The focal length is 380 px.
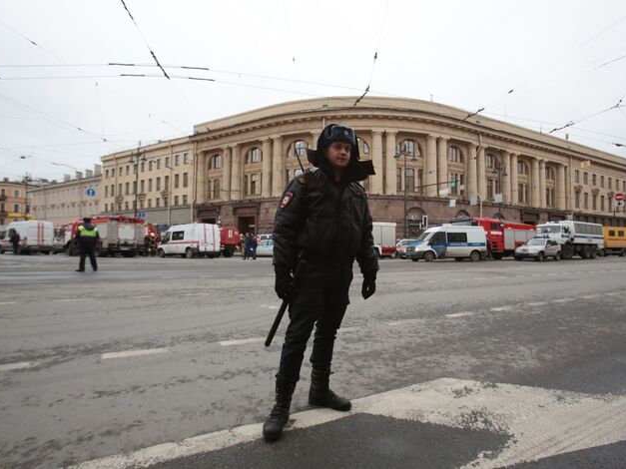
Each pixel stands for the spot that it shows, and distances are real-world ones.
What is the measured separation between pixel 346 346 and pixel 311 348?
1.25 feet

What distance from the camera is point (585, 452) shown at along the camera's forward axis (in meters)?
1.98

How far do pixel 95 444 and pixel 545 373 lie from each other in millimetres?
3398

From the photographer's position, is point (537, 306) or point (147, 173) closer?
point (537, 306)

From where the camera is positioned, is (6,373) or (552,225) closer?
(6,373)

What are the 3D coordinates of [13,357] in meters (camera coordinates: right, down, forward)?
(-2.69, 1.11, 3.38)

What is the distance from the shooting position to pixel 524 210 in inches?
1965

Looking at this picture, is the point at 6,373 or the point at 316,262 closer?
the point at 316,262

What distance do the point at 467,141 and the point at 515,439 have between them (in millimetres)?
47420

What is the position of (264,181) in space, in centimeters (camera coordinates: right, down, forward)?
(-573, -625, 4397)

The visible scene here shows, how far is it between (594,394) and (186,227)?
90.3ft

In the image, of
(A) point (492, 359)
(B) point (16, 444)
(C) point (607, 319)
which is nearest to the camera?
(B) point (16, 444)

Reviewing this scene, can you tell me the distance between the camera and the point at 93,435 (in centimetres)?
209

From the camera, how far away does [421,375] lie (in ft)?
10.3

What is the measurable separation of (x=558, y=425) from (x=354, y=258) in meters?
1.59

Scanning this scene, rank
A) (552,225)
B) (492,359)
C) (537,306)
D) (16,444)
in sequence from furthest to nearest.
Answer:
1. (552,225)
2. (537,306)
3. (492,359)
4. (16,444)

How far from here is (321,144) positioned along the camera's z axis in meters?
2.55

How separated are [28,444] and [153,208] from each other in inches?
2260

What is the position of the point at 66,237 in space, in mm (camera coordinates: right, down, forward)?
(-20649, 290, 31508)

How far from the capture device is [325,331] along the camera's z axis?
255cm

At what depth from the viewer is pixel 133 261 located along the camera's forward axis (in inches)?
769

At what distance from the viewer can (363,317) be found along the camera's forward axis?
17.7 ft

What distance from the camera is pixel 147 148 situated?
56058mm
